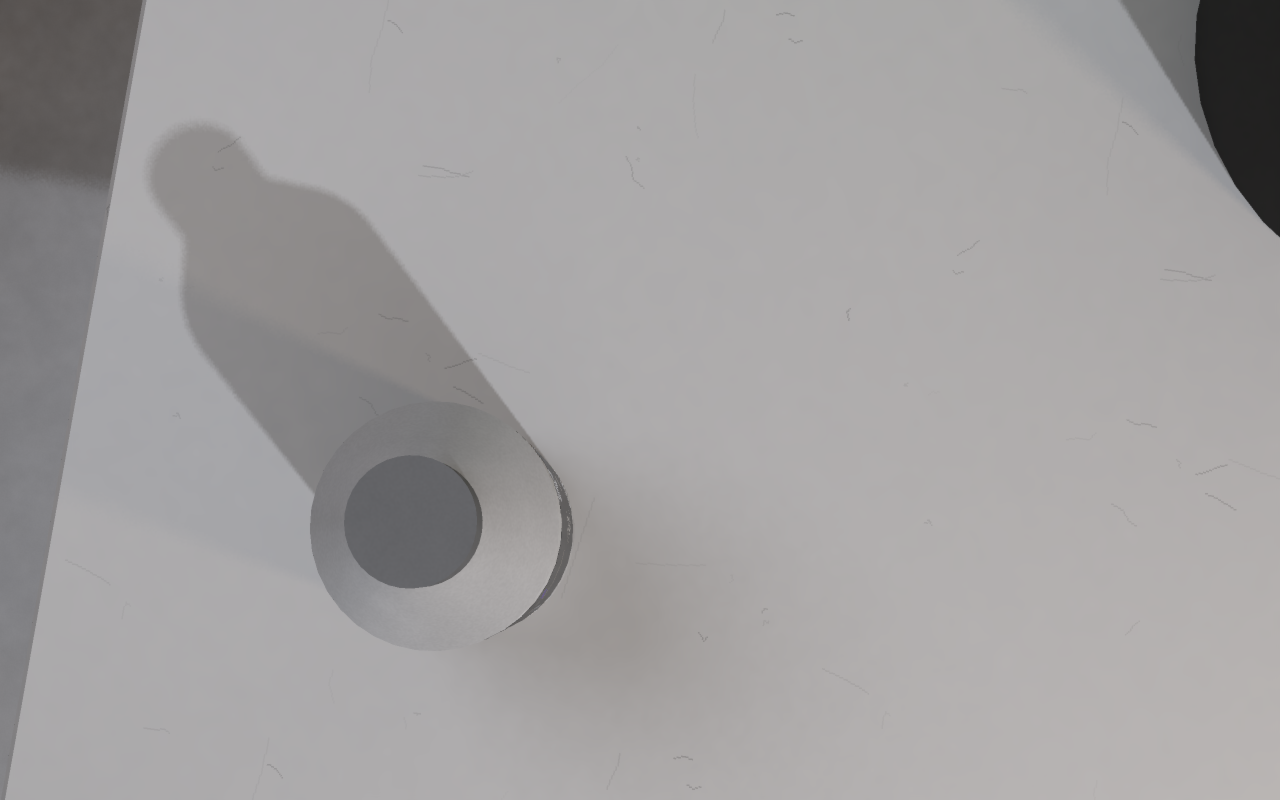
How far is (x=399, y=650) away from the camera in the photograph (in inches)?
19.59

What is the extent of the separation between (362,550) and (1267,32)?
0.952 feet

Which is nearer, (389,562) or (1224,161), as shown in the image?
(389,562)

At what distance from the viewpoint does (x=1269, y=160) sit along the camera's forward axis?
48.1 centimetres

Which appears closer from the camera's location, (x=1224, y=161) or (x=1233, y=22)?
(x=1233, y=22)

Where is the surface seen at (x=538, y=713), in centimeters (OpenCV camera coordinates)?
(-3.1, 9.6, 49.6)

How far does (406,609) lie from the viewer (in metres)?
0.388

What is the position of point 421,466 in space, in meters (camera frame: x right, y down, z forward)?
(-0.049, 0.015, 0.365)

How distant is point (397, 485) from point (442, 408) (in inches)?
1.77

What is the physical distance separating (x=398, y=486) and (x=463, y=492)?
1.5cm

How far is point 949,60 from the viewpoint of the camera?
515mm

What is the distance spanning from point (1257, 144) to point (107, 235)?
0.355 meters

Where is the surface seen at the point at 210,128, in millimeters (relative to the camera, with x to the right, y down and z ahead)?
(-137, -86, 514)

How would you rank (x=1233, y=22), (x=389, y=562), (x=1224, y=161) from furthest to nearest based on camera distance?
1. (x=1224, y=161)
2. (x=1233, y=22)
3. (x=389, y=562)

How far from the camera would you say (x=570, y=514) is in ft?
1.568

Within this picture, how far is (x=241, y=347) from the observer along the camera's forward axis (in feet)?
1.663

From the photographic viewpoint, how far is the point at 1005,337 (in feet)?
1.663

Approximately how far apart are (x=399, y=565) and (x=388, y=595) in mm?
26

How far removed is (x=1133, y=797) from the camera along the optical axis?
49.3 cm

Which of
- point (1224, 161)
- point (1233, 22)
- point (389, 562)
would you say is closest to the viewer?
point (389, 562)

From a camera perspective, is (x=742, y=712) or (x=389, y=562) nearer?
(x=389, y=562)

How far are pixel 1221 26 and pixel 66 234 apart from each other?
0.901 m

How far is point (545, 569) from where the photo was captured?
403mm
